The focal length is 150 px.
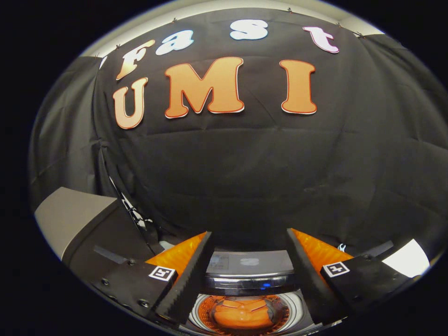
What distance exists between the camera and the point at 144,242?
928 mm

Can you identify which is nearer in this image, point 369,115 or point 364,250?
point 369,115

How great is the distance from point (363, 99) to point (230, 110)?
663 mm

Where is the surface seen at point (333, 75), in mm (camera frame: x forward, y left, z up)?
(434, -469, 507)

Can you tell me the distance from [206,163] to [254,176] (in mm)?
235

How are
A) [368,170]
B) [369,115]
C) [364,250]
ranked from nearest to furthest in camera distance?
[369,115], [368,170], [364,250]

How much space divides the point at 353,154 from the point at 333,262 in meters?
0.736

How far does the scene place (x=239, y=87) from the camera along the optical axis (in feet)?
1.810

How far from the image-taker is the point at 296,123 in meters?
0.560

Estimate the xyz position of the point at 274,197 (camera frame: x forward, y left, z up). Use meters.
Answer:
(0.716, -0.249, -0.166)

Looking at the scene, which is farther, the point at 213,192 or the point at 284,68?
the point at 213,192

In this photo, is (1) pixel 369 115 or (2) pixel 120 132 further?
(2) pixel 120 132

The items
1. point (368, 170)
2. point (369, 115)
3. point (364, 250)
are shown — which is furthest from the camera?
point (364, 250)

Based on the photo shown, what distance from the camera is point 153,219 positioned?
111.1 centimetres

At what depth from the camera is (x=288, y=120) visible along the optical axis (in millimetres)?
561

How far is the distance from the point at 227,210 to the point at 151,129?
0.638 m

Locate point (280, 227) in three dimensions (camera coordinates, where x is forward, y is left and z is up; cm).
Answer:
(78.8, -31.7, -40.5)

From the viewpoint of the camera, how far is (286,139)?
0.594m

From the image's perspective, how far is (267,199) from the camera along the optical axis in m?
0.730

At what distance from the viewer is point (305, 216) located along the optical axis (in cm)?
72.8

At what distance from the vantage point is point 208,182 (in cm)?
76.3

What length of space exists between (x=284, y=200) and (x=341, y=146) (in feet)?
1.391

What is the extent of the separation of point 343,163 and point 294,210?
0.382m
